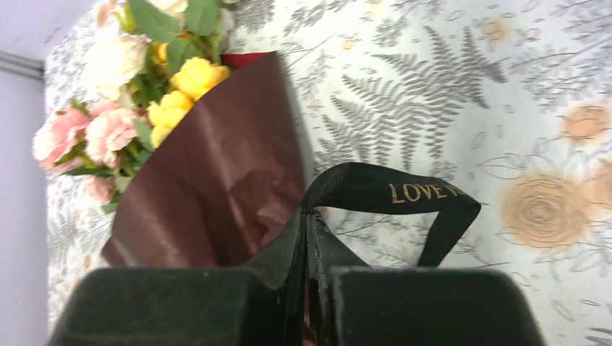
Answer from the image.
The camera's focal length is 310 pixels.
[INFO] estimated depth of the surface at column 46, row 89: 624 millimetres.
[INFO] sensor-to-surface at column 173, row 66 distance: 291 millimetres.
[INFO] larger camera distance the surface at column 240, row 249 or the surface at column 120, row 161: The surface at column 120, row 161.
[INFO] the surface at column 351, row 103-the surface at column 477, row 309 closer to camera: The surface at column 477, row 309.
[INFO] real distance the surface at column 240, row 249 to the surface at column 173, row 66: 183 millimetres.
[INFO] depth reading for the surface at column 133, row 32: 344 millimetres.
